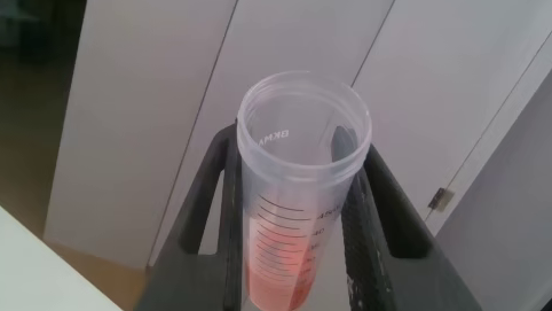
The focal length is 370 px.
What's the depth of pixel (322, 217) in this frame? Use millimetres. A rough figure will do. around 107 millimeters
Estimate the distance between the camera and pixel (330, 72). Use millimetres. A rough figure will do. around 1019 millimeters
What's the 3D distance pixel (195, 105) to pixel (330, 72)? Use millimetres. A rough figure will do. around 419 millimeters
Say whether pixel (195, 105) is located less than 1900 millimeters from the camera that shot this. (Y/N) Y
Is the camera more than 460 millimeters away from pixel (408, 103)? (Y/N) Y
